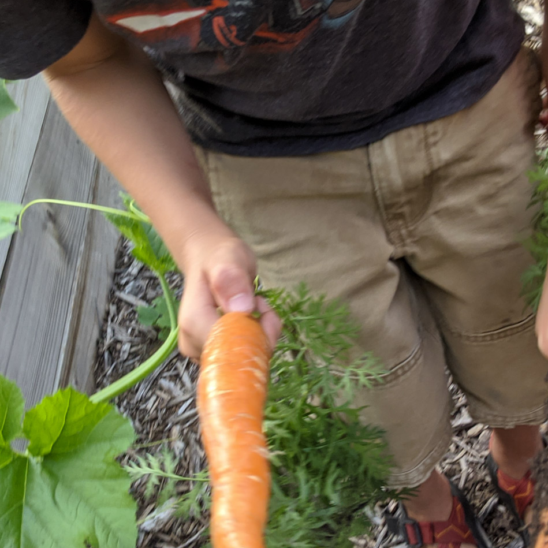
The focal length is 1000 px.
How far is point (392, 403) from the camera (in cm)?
78.5
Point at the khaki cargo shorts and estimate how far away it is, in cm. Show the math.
Pixel: (415, 260)
Endpoints: (363, 149), (485, 422)
Size in the image = sqrt((485 - 363)**2 + (422 - 149)**2) = 299 px
Real size ~ 22.6 cm
Depth = focal length * real size / size in the image = 1000 * 22.6 / 299 = 75.6 cm
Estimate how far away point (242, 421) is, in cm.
62.6
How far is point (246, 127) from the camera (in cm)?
71.2
